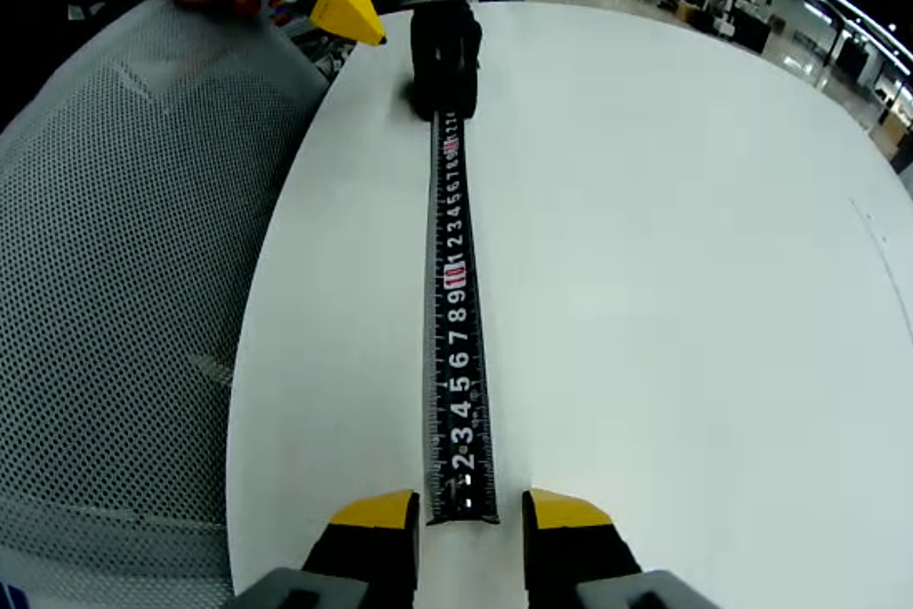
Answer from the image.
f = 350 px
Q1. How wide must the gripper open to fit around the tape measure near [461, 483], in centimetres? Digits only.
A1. 2.5

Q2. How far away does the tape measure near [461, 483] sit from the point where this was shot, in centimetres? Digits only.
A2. 12.0

